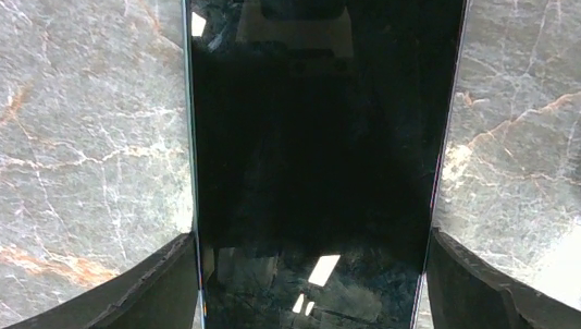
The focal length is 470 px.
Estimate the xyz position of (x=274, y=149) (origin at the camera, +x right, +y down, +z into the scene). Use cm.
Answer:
(-0.4, -0.4, 13.5)

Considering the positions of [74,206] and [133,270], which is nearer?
[133,270]

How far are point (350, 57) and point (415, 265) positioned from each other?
68 millimetres

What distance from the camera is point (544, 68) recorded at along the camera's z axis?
0.127 meters

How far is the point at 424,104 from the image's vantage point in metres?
0.129

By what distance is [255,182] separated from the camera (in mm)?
139

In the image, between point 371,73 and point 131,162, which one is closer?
point 371,73

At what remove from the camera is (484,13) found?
0.123m

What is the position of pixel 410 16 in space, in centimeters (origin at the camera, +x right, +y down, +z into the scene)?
(3.1, -3.8, 12.2)

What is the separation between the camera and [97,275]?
0.536ft

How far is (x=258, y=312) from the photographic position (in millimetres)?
155

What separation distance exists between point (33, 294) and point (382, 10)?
0.492 feet

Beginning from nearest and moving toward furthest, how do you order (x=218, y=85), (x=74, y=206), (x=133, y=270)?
(x=133, y=270) → (x=218, y=85) → (x=74, y=206)

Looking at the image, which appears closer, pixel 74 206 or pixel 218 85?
pixel 218 85

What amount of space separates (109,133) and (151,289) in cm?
6.2

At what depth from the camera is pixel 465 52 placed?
12.7cm

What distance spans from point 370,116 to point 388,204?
2.8 cm

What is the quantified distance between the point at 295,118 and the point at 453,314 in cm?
6.6

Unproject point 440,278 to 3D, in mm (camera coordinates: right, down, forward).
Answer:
(41, 31, 126)

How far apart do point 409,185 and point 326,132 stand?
30 mm

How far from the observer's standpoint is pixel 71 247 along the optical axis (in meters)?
0.160

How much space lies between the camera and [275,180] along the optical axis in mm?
139

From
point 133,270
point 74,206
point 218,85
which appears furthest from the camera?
point 74,206
